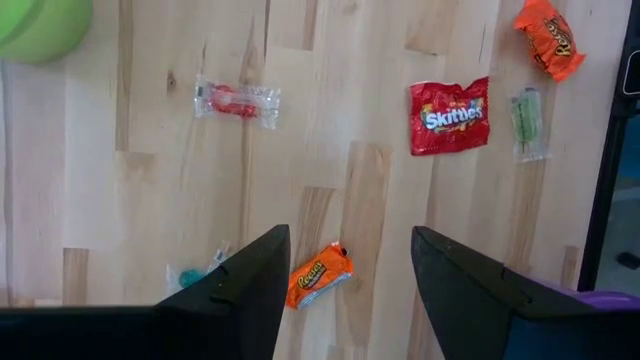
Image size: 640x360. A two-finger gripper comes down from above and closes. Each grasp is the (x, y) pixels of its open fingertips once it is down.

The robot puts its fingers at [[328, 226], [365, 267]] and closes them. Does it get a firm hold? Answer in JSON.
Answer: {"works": false, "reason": "slips"}

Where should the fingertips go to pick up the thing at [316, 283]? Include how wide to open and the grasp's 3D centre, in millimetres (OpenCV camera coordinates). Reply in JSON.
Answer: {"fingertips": [[297, 253], [335, 293]], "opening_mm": 58, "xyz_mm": [-6, 91, 326]}

